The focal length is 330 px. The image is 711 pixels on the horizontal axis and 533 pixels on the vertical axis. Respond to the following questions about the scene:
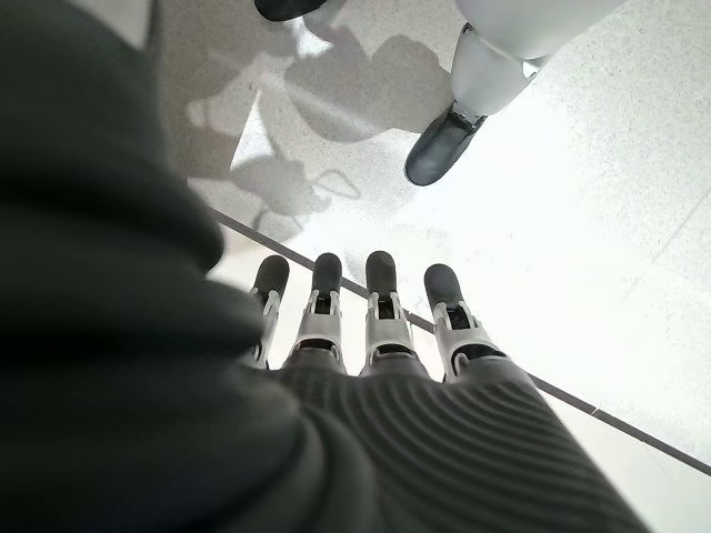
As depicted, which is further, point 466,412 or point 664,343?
point 664,343

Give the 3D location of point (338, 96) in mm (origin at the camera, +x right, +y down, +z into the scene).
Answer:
(17, -258, 494)

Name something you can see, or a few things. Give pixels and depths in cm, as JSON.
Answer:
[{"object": "pale floor", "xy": [578, 201], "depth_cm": 46.5}]

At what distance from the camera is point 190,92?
21.10 inches

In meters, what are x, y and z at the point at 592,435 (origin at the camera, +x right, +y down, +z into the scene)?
(0.328, 0.207, 0.404)

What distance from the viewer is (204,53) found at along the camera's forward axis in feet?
1.704

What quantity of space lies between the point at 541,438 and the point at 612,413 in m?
0.586

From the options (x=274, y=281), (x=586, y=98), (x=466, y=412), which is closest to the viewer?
(x=466, y=412)

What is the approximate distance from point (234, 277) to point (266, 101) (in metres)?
0.298

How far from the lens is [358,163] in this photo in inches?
19.92

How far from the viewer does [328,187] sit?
0.519 metres

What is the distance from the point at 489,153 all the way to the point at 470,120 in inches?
2.47

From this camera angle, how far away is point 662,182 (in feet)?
1.453

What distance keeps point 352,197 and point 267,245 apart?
153 millimetres

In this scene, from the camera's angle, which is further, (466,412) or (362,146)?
(362,146)

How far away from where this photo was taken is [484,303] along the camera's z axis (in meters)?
0.499

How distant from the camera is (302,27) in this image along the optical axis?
48.1cm

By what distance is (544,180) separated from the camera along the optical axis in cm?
46.8
